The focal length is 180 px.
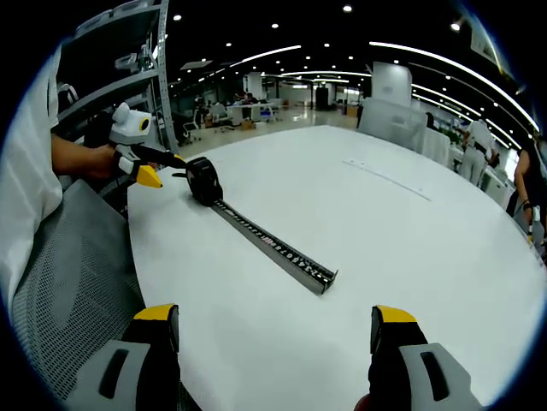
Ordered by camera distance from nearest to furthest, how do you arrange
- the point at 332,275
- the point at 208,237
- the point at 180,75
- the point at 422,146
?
the point at 332,275 → the point at 208,237 → the point at 422,146 → the point at 180,75

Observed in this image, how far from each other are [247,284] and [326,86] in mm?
6816

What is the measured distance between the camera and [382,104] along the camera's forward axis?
0.85 meters

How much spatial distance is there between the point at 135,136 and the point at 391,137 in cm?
122.0

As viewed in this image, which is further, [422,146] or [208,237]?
[422,146]

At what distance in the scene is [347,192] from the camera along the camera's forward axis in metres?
0.34

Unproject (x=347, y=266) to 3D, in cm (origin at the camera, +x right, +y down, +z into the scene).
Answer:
(8.9, 6.2, 21.0)

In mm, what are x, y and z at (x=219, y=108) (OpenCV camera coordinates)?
(-1667, -3189, 4422)

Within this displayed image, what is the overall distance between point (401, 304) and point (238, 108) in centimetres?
532.0

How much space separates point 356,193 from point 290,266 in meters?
0.23

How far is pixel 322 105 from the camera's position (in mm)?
5211

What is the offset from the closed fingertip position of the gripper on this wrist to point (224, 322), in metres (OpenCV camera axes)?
(-0.058, 0.047, 0.035)

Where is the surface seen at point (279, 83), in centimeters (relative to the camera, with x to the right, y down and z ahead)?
(9.7, -465.5, 505.4)

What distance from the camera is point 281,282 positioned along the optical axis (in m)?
0.20

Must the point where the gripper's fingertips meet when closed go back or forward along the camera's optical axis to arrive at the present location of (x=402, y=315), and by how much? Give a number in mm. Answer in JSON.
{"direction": "back", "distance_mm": 49}

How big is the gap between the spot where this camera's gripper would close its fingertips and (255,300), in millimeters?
69

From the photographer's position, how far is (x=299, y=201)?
0.33 metres

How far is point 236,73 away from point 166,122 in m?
5.85

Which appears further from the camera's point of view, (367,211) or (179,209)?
(179,209)

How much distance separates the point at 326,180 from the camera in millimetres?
392

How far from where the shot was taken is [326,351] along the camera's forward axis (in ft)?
0.44

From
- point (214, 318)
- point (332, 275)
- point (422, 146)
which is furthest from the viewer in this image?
point (422, 146)

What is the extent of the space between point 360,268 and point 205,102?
21.068 ft

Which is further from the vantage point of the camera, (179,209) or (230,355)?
(179,209)

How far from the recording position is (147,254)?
24.0cm

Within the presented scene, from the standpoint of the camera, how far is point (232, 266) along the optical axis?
218 millimetres

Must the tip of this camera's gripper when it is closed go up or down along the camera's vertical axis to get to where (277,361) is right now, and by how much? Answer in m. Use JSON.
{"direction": "down", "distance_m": 0.071}
